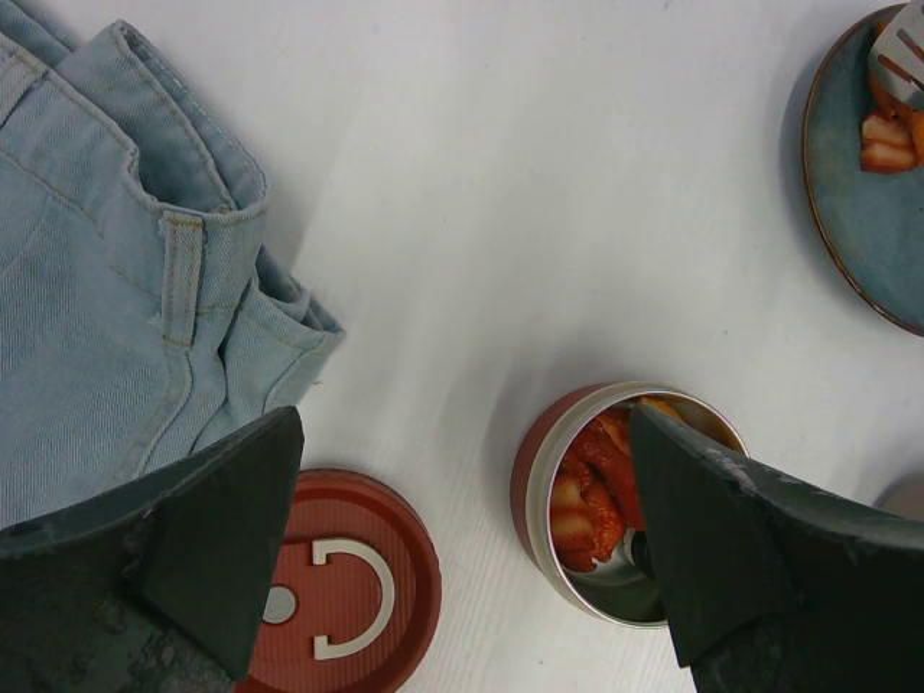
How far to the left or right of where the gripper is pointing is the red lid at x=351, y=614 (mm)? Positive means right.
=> -53
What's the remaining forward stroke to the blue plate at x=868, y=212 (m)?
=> 0.206
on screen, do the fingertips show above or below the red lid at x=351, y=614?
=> above
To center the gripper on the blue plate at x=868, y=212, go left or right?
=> right
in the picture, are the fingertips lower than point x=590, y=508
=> no
